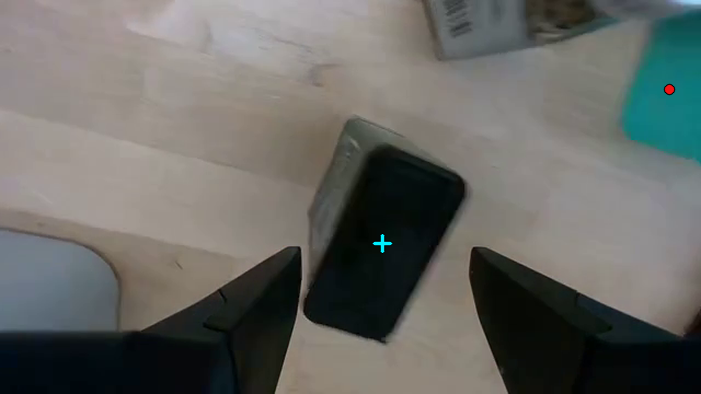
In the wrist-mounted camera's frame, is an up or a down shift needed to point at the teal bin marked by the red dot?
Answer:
Up.
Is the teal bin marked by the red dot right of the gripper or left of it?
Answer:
Right.
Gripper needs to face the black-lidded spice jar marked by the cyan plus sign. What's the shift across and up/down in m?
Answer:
0.002 m to the left, 0.009 m up.
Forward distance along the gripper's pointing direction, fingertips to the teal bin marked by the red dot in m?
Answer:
0.070 m.
